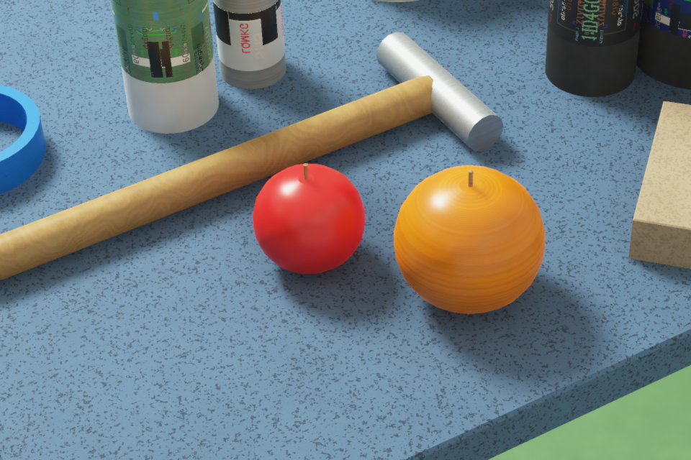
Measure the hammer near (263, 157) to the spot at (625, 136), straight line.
Around 232 millimeters
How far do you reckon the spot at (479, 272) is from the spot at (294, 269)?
Around 116 millimeters
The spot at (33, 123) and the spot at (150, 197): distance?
Around 110 millimeters
